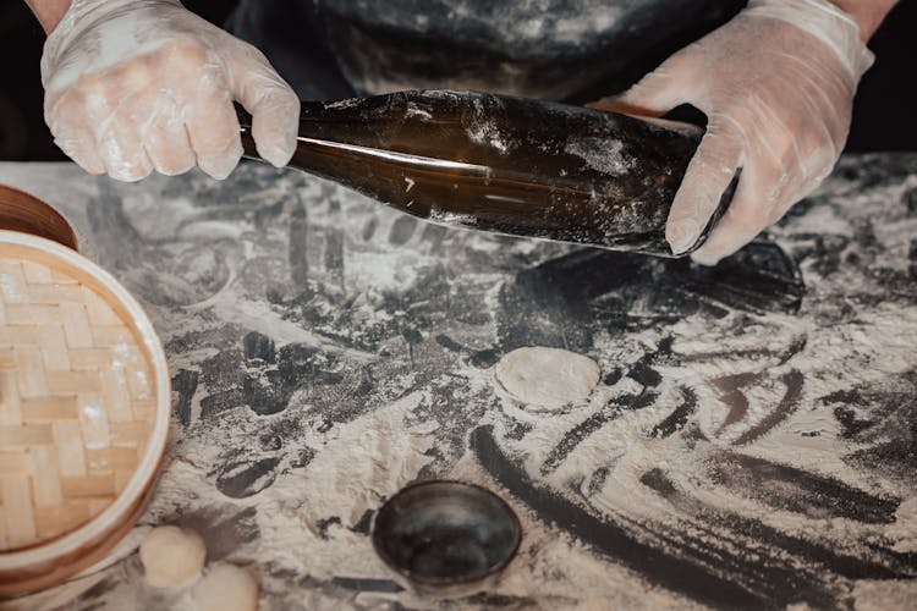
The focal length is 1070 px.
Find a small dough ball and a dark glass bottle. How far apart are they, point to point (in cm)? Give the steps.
Small dough ball: at (547, 376), depth ≈ 68.6 cm
Dark glass bottle: at (503, 164), depth ≈ 65.7 cm
Offset across the image ≈ 13.6 cm
Depth offset = 68.6 - 65.7 = 2.9 cm
Straight-line distance = √(offset across the image² + depth offset²) = √(13.6² + 2.9²) = 13.9 cm
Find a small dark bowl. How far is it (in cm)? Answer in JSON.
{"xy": [446, 533], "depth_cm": 56.2}
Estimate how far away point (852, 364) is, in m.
0.707
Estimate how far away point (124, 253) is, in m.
0.777
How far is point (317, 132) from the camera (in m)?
0.650
